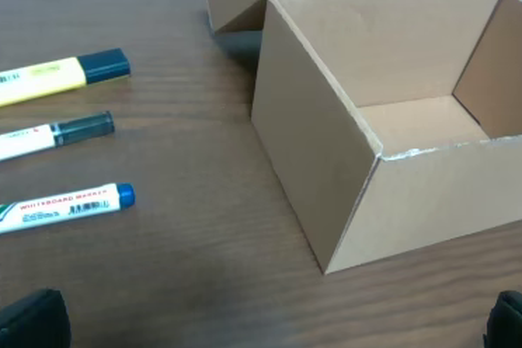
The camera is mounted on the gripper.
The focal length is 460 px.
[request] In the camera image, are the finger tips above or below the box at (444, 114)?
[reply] below
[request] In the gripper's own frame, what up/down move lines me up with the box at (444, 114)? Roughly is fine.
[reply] down by 0.06 m
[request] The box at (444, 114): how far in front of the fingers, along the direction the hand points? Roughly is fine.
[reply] approximately 0.29 m
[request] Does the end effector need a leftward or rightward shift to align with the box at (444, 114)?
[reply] right
